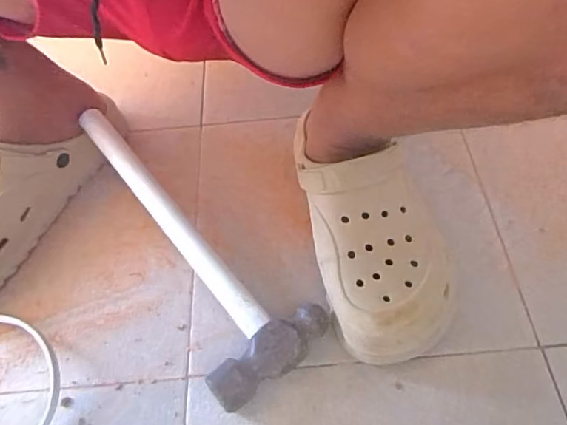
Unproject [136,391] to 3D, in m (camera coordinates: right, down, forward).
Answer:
(-0.119, 0.145, 0.397)

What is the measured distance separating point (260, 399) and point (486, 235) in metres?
0.257

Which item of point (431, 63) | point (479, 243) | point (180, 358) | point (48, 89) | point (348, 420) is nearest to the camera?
point (431, 63)

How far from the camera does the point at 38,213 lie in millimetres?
479

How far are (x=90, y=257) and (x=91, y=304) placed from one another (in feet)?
0.174

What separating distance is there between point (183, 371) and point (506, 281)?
0.956 ft

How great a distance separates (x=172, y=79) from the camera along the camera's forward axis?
628 millimetres

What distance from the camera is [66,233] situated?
1.654 ft

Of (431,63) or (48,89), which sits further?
(48,89)

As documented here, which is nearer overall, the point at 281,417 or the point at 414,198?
the point at 281,417

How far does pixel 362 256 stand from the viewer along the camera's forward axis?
0.394 m

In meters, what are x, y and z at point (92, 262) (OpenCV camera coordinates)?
(-0.185, 0.049, 0.474)

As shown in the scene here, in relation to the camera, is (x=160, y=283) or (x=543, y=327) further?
(x=160, y=283)

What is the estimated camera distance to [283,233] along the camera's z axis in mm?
483

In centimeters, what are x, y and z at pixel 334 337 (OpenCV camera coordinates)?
(4.3, 10.5, 40.6)

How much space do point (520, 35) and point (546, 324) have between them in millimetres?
323

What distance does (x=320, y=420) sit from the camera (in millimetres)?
374

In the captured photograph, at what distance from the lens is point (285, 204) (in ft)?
1.654

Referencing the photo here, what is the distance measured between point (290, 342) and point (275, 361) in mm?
18

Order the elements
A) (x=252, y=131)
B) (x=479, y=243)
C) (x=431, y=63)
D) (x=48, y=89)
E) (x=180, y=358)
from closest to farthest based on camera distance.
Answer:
(x=431, y=63) < (x=180, y=358) < (x=479, y=243) < (x=48, y=89) < (x=252, y=131)

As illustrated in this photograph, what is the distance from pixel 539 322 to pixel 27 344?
17.36 inches

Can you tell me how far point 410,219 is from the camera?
411mm

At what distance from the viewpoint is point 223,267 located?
1.381 feet
